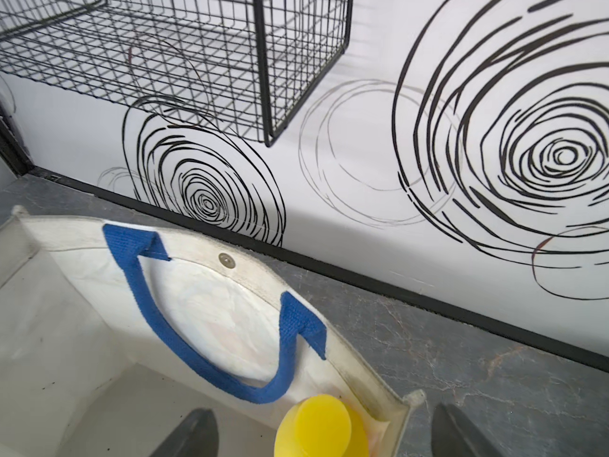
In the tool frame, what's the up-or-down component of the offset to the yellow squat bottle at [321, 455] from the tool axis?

Should be 5.8cm down.

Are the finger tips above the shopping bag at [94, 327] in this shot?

No.

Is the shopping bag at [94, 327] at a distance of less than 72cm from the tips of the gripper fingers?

Yes

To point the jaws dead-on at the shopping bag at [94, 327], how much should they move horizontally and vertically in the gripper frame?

It's 22.9cm left and 12.5cm down in the gripper's frame.

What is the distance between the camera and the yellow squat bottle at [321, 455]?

It's roughly 14.4cm from the lens.

